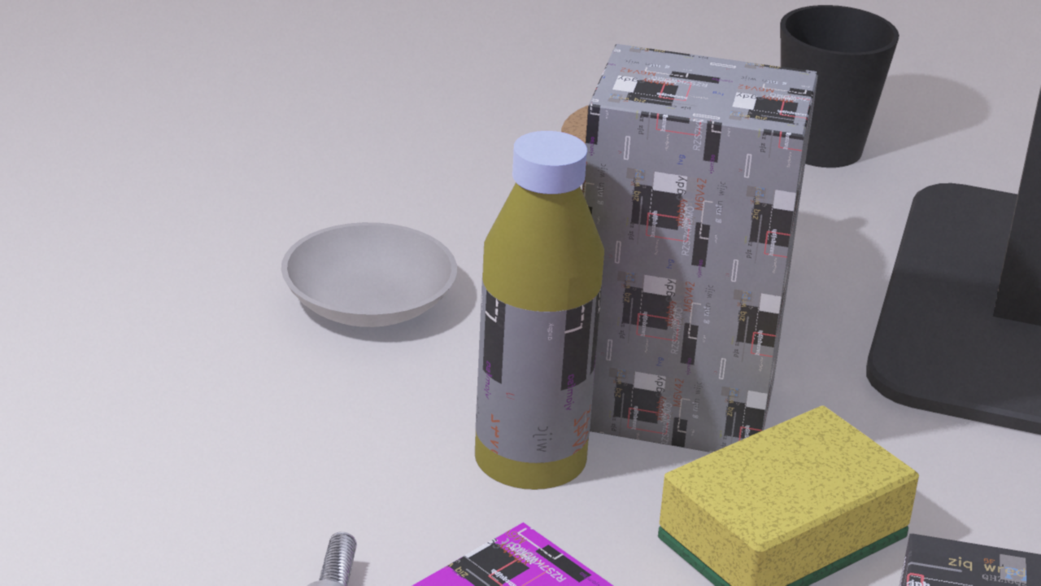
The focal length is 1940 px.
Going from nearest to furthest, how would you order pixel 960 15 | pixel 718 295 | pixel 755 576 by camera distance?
pixel 755 576
pixel 718 295
pixel 960 15

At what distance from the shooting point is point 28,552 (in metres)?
0.805

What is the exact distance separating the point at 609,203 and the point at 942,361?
21.2 centimetres

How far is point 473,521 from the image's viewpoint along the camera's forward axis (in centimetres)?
83.6

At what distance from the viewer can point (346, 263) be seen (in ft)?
3.271

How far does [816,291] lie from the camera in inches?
39.71

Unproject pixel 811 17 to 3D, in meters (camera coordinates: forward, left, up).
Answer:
(1.130, -0.169, 0.160)

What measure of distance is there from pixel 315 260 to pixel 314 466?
0.157 metres

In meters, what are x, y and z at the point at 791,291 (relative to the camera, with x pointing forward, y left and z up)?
(1.007, -0.141, 0.001)

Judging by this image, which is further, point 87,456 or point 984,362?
point 984,362

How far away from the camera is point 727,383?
0.864 metres

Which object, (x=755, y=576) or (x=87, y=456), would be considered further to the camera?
(x=87, y=456)

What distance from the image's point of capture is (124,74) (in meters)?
1.183

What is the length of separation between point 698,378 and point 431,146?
314mm

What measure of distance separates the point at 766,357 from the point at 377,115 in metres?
0.382

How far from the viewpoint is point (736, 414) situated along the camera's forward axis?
0.871 metres

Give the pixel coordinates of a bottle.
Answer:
[539, 320]

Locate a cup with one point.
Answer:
(839,75)

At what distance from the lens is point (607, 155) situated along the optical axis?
2.684ft
